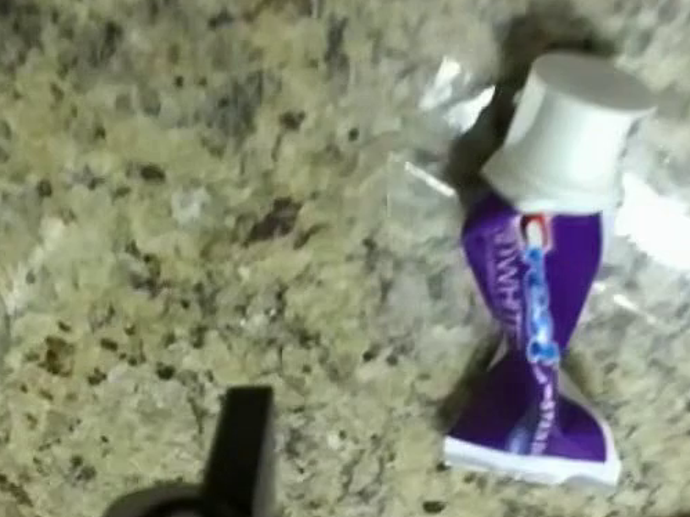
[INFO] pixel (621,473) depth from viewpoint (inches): 13
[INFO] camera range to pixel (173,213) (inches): 11
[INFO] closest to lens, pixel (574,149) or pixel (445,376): pixel (574,149)
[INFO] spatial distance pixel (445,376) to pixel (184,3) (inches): 5
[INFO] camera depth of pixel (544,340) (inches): 11
